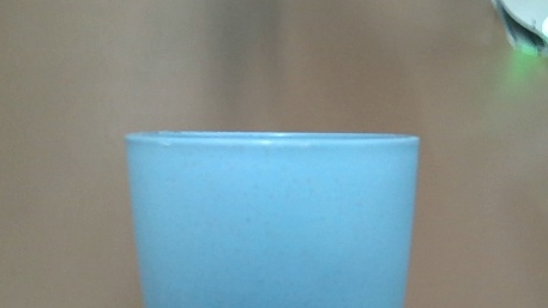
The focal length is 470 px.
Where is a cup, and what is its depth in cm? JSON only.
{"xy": [274, 235], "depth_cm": 10.8}
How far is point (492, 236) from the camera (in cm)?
52.6
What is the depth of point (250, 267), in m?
0.110
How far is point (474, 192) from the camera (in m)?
0.559
